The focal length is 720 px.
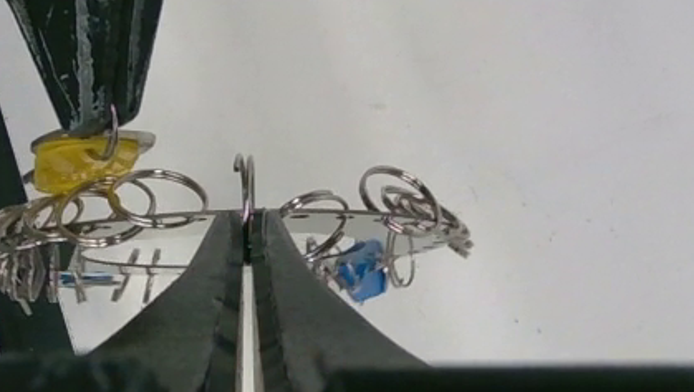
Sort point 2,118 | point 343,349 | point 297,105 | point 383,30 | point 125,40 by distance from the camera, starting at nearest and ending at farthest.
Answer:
point 343,349 < point 125,40 < point 2,118 < point 297,105 < point 383,30

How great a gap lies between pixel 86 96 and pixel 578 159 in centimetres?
44.7

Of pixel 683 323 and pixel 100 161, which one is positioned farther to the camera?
pixel 683 323

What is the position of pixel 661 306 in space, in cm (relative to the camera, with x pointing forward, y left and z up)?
(51.7, -20.9, -7.3)

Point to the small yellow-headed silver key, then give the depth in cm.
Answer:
[86, 161], 13.9 cm

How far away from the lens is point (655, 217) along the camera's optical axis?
0.533m

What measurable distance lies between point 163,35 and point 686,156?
0.388m

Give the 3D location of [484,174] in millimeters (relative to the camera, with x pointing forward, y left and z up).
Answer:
(493, -89, 15)

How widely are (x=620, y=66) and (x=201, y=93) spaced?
31.8cm

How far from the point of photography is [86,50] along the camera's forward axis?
0.121 metres

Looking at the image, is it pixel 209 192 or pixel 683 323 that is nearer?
pixel 209 192

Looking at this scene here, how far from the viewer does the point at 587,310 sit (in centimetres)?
49.7

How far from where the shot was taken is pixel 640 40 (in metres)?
0.568

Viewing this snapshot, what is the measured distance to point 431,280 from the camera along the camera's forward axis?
0.462 meters

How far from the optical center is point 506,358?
0.468 m

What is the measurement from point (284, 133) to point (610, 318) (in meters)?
0.247

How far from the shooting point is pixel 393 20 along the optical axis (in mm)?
496

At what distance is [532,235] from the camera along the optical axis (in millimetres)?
495
